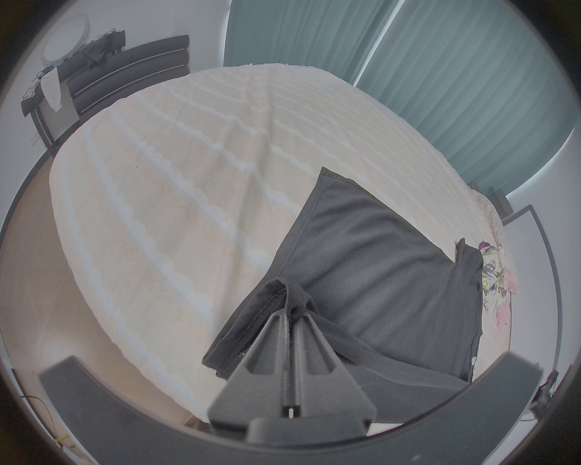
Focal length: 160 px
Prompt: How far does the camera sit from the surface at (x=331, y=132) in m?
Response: It's 0.314 m away.

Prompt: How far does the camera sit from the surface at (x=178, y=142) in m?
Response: It's 0.192 m away.

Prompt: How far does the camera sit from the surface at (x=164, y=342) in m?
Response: It's 0.100 m away.

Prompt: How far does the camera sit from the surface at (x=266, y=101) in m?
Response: It's 0.304 m away.

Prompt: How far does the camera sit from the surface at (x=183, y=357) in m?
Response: It's 0.101 m away.

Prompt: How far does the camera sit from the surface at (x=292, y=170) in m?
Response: It's 0.224 m away.

